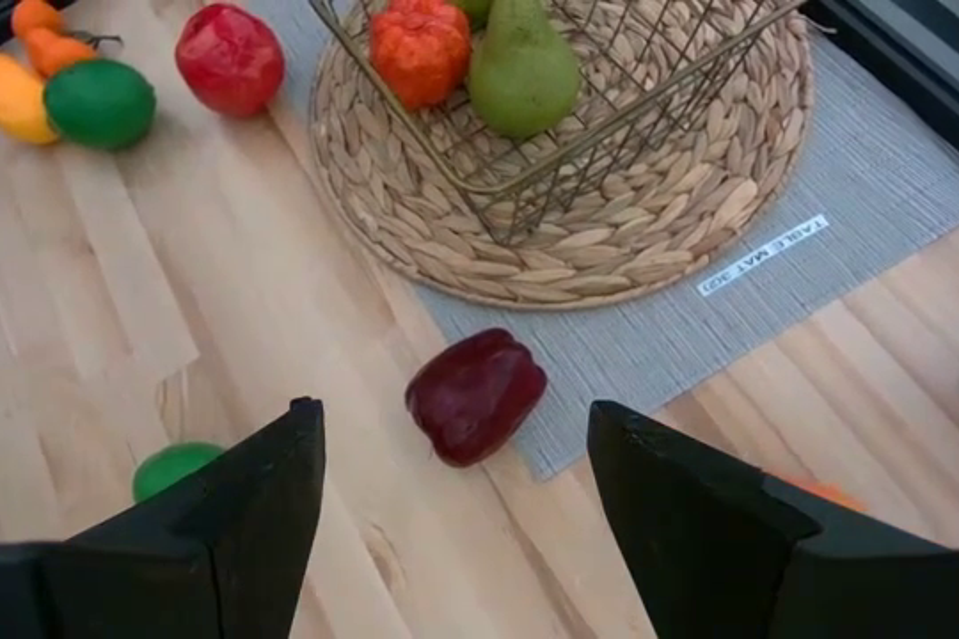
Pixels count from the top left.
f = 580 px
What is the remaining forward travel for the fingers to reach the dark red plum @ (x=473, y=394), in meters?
0.198m

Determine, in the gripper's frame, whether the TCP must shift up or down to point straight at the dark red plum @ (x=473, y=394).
down

